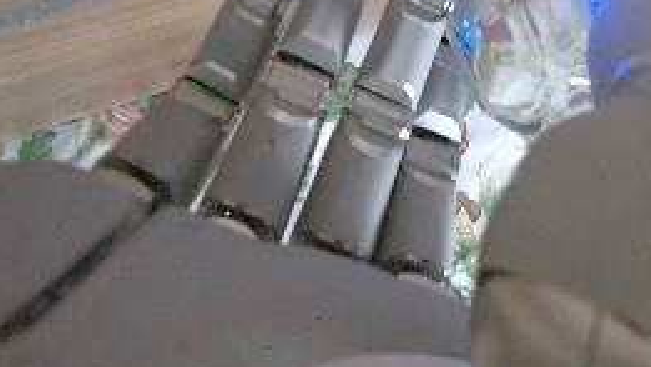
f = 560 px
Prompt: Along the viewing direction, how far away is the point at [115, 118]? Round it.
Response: Roughly 55 cm from the viewpoint.

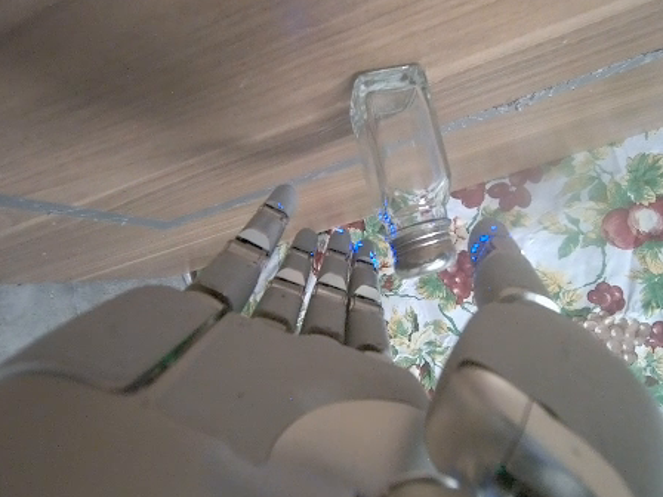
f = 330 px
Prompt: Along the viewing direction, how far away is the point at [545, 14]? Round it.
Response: Roughly 15 cm from the viewpoint.

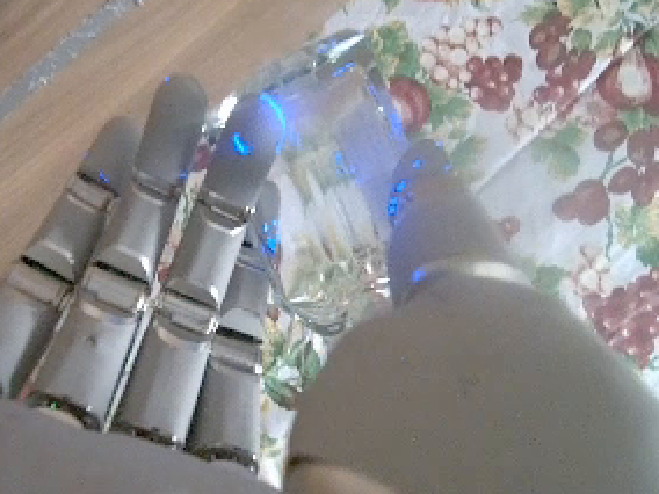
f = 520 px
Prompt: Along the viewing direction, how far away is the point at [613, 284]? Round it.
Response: Roughly 59 cm from the viewpoint.

